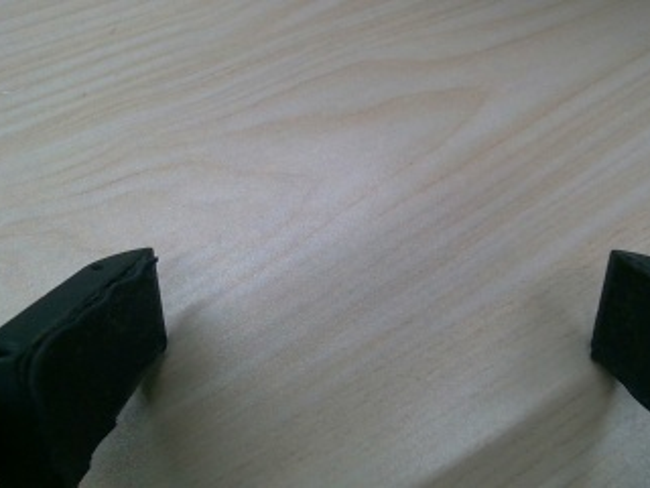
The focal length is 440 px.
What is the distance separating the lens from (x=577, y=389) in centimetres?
9.0

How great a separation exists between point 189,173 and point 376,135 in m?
0.051

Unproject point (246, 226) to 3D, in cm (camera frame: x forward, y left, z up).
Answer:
(11.0, 1.9, 0.4)

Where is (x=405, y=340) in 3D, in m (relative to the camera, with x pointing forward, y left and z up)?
(0.096, -0.018, -0.021)

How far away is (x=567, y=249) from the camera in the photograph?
0.105 metres

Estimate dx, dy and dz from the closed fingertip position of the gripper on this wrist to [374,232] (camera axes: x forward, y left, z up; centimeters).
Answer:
(-0.5, 0.1, 1.0)

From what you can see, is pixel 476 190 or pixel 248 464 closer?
pixel 248 464

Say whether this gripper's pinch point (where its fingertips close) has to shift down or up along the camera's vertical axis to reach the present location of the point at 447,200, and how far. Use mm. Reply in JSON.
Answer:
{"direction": "up", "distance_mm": 19}

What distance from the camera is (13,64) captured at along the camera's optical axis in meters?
0.136

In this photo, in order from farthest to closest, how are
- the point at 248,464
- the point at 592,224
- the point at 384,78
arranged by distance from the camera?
the point at 384,78, the point at 592,224, the point at 248,464

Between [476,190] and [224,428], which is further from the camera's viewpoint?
[476,190]

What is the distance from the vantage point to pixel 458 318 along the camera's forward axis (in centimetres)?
9.8

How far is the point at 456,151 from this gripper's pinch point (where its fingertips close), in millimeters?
40

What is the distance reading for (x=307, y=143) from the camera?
12.0cm

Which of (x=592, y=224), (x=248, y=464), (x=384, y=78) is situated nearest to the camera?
(x=248, y=464)

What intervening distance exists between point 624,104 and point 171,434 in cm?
14.6

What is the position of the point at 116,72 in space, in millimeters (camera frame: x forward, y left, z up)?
(134, 63, 52)

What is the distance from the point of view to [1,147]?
0.122m

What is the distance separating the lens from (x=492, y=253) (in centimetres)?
10.5

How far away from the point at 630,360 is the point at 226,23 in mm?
142

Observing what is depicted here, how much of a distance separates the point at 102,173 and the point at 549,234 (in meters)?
0.115

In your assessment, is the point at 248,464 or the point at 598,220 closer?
the point at 248,464

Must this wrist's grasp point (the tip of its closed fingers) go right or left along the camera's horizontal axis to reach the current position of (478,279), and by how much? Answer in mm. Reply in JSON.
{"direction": "right", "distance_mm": 23}

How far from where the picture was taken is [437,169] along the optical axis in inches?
4.55

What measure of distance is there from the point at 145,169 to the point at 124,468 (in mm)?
71

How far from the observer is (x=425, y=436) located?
88mm

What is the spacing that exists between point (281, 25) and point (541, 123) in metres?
0.085
